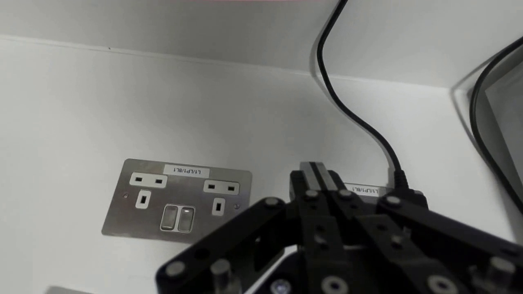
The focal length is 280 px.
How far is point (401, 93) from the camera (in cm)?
40.1
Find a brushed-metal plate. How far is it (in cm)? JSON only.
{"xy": [133, 223], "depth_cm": 28.8}
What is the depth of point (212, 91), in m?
0.376
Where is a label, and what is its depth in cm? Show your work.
Location: (193, 172)
Opposite edges: (164, 169), (209, 173)
Size in the image = √((209 - 164)² + (173 - 169)²) = 45 px
Real size ≈ 5.1 cm
Distance from the camera = focal length × real size / size in the image = 280 × 5.1 / 45 = 31.7 cm
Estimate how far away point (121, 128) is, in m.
0.340
